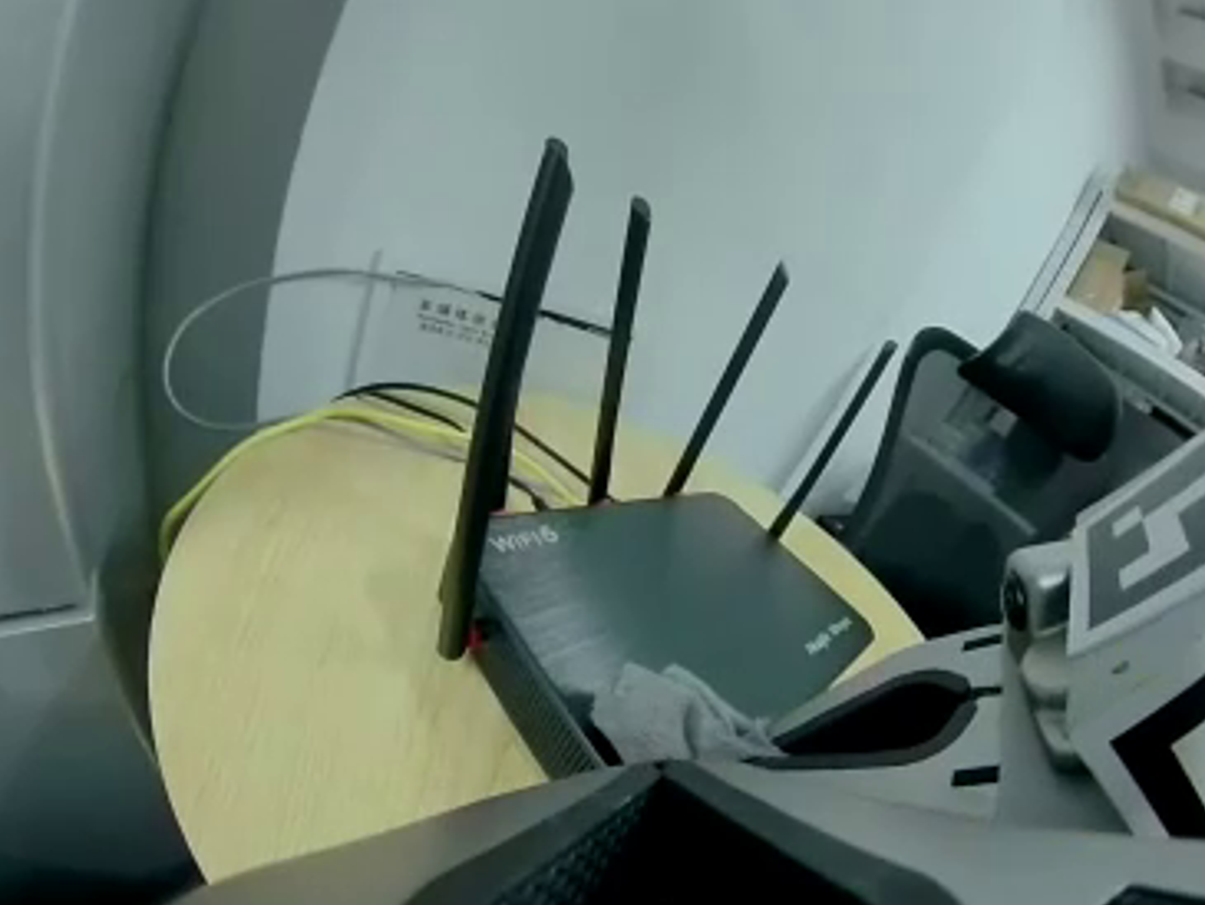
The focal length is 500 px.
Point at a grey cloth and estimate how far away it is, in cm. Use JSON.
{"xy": [655, 718], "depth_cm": 18.1}
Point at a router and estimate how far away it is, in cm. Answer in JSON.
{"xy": [655, 582], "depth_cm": 27.9}
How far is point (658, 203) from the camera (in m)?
0.52
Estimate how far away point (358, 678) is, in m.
0.20
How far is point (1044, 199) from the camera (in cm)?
122.4
